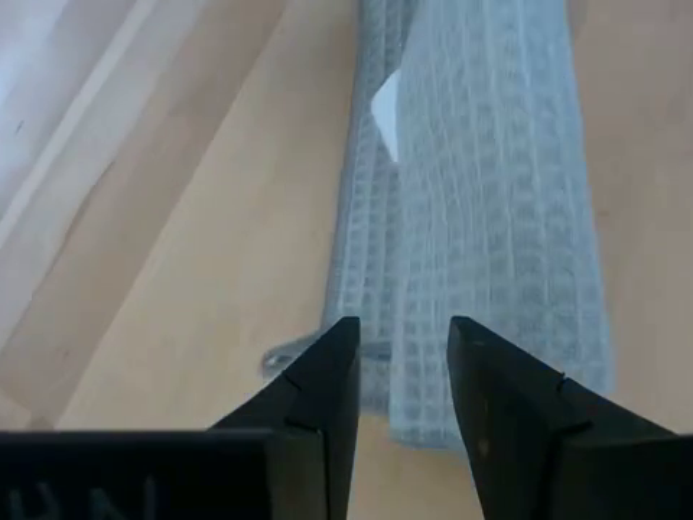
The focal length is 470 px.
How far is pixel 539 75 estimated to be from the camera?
0.12 meters

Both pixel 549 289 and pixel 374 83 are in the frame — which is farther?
pixel 374 83

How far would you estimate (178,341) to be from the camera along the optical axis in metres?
0.20

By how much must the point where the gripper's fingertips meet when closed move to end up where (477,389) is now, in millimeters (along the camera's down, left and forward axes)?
(3, -10, -27)

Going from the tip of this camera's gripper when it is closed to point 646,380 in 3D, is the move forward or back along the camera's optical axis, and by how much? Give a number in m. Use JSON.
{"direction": "forward", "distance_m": 0.050}

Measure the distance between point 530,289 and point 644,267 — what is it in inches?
3.62

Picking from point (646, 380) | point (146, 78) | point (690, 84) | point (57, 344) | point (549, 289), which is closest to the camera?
point (549, 289)

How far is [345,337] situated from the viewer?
92 millimetres

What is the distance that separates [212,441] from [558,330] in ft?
0.30

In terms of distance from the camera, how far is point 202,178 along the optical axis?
0.23m

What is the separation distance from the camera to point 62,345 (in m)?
0.22

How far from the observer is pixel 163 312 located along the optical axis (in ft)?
0.69

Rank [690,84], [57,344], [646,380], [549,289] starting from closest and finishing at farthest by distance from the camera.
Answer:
[549,289], [646,380], [690,84], [57,344]

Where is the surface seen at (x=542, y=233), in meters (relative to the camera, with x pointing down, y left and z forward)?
(-0.006, -0.046, 0.109)

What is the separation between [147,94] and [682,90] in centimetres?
25.0

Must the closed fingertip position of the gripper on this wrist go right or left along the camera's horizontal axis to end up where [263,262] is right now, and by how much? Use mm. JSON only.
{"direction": "left", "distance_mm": 49}

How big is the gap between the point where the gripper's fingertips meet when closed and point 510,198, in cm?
4.4

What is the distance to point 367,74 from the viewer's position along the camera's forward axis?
0.21 m

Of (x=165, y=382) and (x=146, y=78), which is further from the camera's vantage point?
(x=146, y=78)

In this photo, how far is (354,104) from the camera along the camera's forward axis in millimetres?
216

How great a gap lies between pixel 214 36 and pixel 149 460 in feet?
0.85

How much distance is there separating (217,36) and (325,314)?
0.16m

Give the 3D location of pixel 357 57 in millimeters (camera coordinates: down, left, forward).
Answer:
(-98, -5, 225)

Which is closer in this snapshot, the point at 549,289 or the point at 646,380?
the point at 549,289

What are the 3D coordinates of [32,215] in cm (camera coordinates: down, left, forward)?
(-2.3, 16.1, 24.2)

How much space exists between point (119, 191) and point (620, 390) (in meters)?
0.24

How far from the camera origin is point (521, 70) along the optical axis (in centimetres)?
11.7
